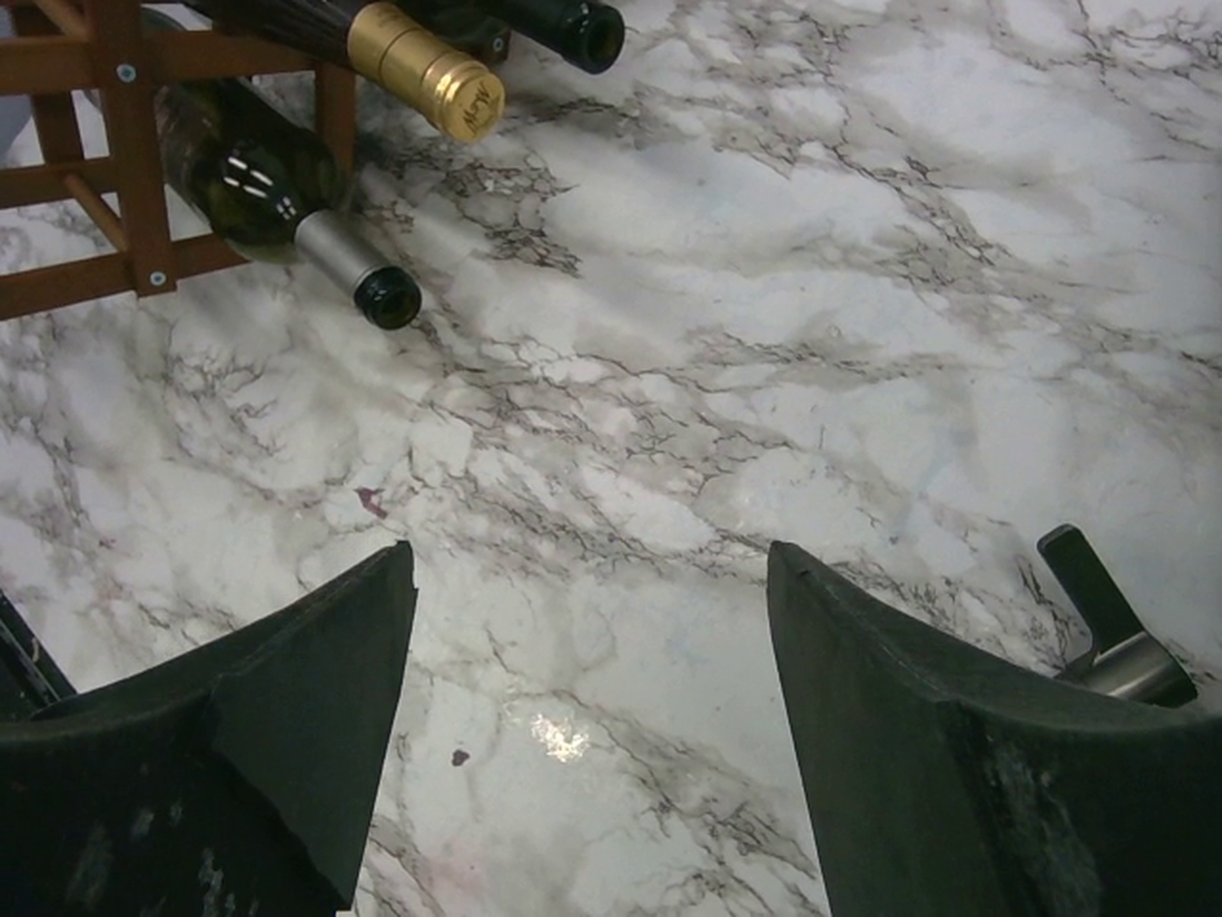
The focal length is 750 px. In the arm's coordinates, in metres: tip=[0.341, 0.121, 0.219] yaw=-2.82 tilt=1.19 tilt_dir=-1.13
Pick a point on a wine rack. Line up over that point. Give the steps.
Wine rack: at (69, 46)
Going straight down, the gripper lands at: (748, 636)
Gap right in the picture ≈ -0.247 m
Gap up in the picture ≈ 0.243 m
Picture right, in the arm's axes = (cos(yaw), sin(yaw)) = (cos(-2.82), sin(-2.82)) = (-0.949, -0.316)
Picture up, in the arm's axes = (-sin(yaw), cos(yaw)) = (0.316, -0.949)
Move = gap right * picture right + gap up * picture up = -0.247 * (-0.949, -0.316) + 0.243 * (0.316, -0.949) = (0.311, -0.153) m
Target = tip + move = (0.341, 0.121) + (0.311, -0.153) = (0.652, -0.032) m
Distance to move = sqrt(0.311^2 + (-0.153)^2) = 0.347 m
Lined up before the move (within 0.02 m)? 0.347 >= 0.02, so no
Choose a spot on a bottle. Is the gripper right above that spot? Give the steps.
Bottle: at (256, 172)
Going straight down, the gripper lands at: (748, 636)
Gap right in the picture ≈ -0.210 m
Gap up in the picture ≈ 0.224 m
Picture right, in the arm's axes = (cos(yaw), sin(yaw)) = (cos(-2.82), sin(-2.82)) = (-0.949, -0.316)
Picture up, in the arm's axes = (-sin(yaw), cos(yaw)) = (0.316, -0.949)
Move = gap right * picture right + gap up * picture up = -0.210 * (-0.949, -0.316) + 0.224 * (0.316, -0.949) = (0.270, -0.146) m
Target = tip + move = (0.341, 0.121) + (0.270, -0.146) = (0.611, -0.025) m
Distance to move = sqrt(0.270^2 + (-0.146)^2) = 0.307 m
Lined up (within 0.02 m)? 0.307 >= 0.02, so no
